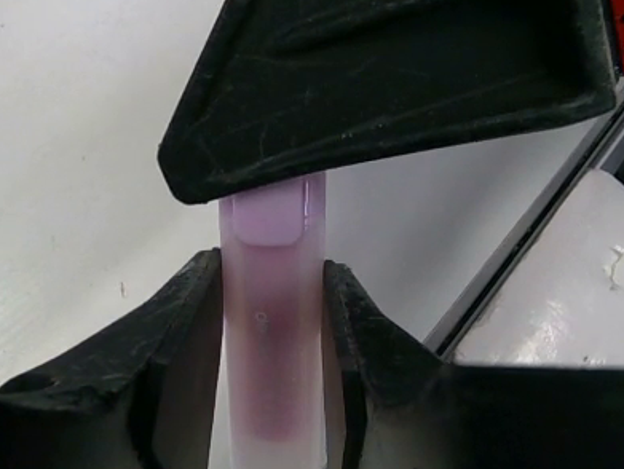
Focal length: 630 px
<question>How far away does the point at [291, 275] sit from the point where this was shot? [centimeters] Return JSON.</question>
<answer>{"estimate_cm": 14.2}</answer>
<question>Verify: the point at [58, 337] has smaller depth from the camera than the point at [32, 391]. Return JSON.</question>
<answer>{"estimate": false}</answer>
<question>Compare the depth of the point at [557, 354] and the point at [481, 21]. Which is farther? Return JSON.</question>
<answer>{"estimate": "point at [557, 354]"}</answer>
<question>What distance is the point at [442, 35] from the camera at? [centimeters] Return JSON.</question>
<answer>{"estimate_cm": 10.4}</answer>
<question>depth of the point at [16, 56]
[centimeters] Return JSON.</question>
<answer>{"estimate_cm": 27.4}</answer>
